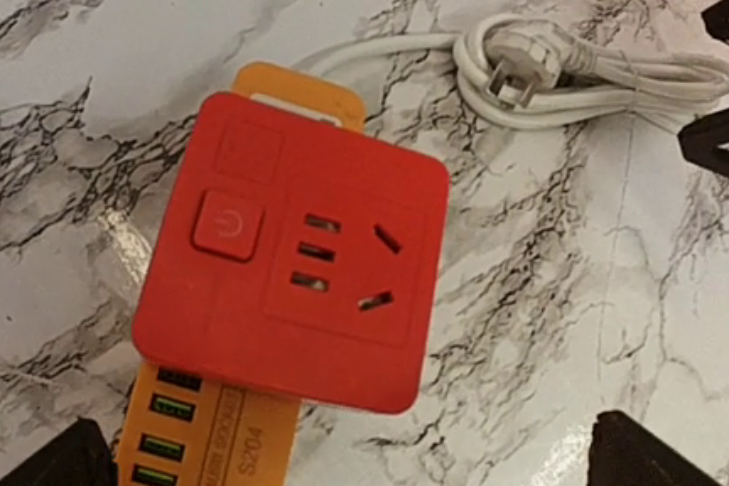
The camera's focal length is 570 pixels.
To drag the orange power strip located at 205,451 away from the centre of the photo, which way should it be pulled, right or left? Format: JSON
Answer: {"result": "left"}
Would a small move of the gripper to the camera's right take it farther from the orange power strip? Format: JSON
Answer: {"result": "yes"}
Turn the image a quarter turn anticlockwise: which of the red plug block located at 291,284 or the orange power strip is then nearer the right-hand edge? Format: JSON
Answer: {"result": "the orange power strip"}
